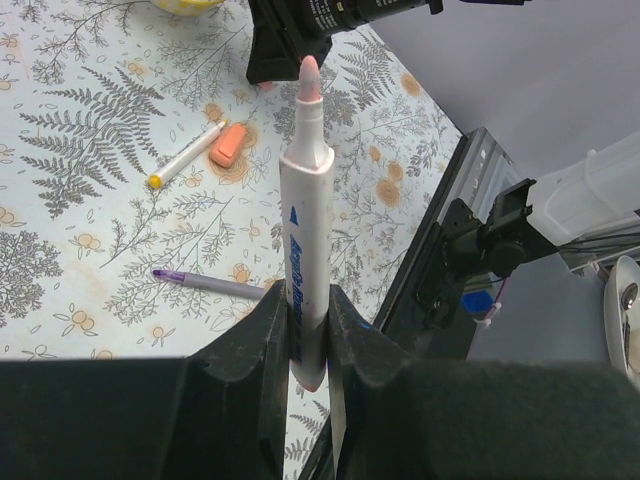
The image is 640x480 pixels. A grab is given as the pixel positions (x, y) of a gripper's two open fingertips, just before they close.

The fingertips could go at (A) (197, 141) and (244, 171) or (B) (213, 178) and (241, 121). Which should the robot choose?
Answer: B

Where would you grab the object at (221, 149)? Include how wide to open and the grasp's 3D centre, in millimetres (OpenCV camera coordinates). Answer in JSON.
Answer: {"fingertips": [[203, 174], [248, 123]], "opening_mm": 85, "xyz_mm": [-86, -97, 398]}

